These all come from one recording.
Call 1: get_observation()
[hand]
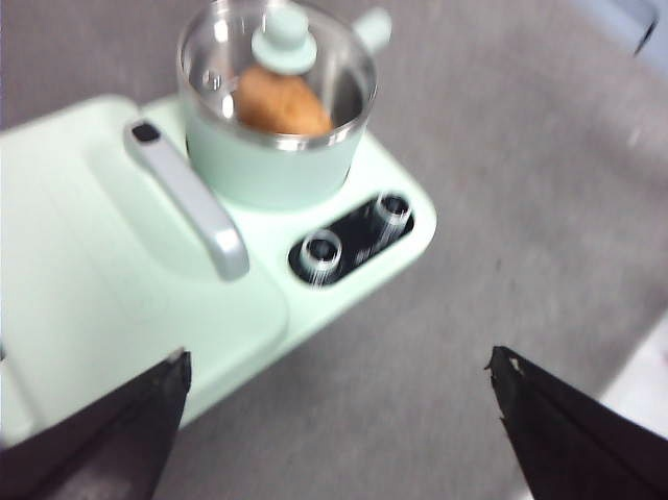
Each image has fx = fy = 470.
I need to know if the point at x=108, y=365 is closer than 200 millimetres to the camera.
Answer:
no
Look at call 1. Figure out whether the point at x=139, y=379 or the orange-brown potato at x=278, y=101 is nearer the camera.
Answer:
the point at x=139, y=379
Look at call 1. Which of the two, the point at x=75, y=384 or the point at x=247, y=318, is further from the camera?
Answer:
the point at x=247, y=318
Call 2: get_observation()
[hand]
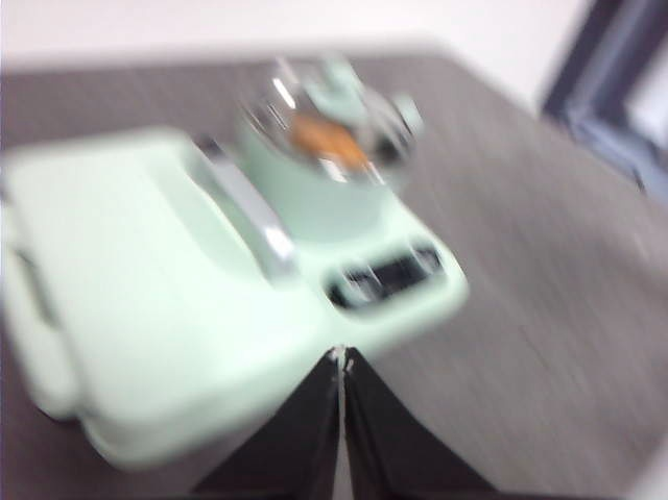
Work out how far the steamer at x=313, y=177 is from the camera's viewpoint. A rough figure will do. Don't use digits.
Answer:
three hundred eighty-nine millimetres
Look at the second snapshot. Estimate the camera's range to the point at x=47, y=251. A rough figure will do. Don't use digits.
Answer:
three hundred twenty-seven millimetres
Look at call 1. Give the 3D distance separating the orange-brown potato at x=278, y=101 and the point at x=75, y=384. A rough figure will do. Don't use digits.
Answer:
two hundred forty-three millimetres
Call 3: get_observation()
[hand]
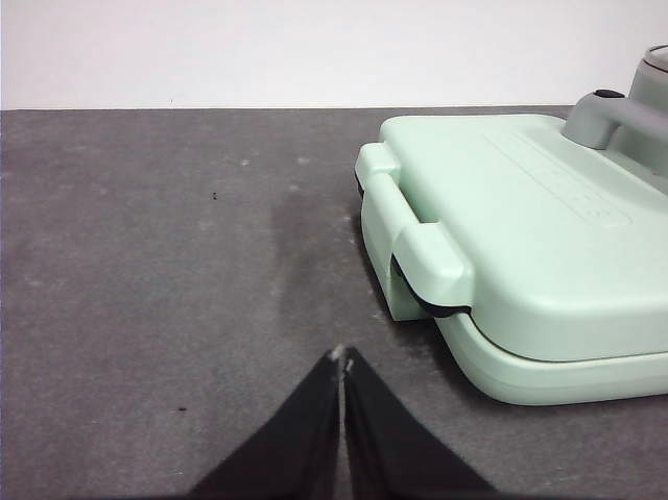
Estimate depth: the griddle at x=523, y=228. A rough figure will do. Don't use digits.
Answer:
two hundred forty-four millimetres
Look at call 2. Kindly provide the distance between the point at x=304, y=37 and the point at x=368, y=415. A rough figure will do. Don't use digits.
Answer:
eight hundred ninety-one millimetres
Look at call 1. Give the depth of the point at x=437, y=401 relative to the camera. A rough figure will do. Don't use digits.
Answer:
four hundred nineteen millimetres
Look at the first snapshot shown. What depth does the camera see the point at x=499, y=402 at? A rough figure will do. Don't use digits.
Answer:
one hundred sixteen millimetres
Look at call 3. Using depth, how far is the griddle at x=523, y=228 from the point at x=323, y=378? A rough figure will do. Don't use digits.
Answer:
one hundred seventy-seven millimetres
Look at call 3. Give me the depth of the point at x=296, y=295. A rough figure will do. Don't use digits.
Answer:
three hundred thirty-four millimetres
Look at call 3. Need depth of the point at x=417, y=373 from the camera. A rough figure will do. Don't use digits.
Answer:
two hundred seventy-eight millimetres
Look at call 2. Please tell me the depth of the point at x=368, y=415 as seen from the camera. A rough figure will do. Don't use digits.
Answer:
eighty-seven millimetres
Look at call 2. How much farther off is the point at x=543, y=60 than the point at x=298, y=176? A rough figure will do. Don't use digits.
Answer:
one thousand forty-nine millimetres
